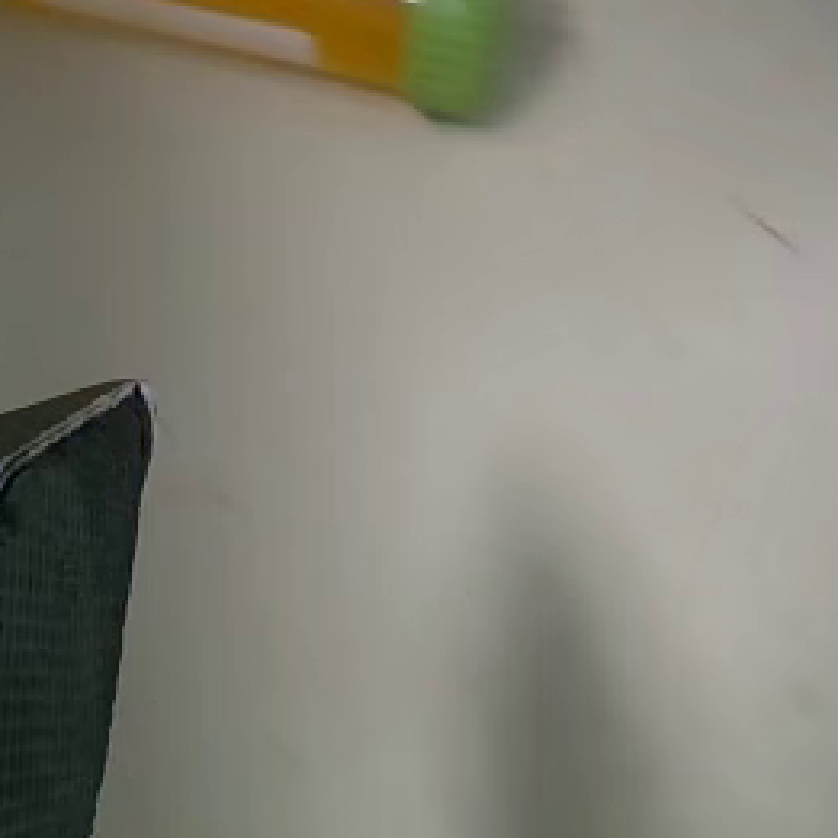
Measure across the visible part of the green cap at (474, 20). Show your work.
Real span ≈ 1.6 cm
Edge pixels: (415, 11), (507, 25)
Span in the image = √((507 − 415)² + (25 − 11)²) = 93 px
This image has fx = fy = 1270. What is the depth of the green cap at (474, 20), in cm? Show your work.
Depth = focal length × real span ÷ span in the image = 1270 × 1.6 ÷ 93 = 21.8 cm
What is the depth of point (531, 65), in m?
0.231
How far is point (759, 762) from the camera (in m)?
0.155
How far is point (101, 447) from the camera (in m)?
0.089
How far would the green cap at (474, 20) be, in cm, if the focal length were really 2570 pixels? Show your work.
Depth = focal length × real span ÷ span in the image = 2570 × 1.6 ÷ 93 = 44.2 cm
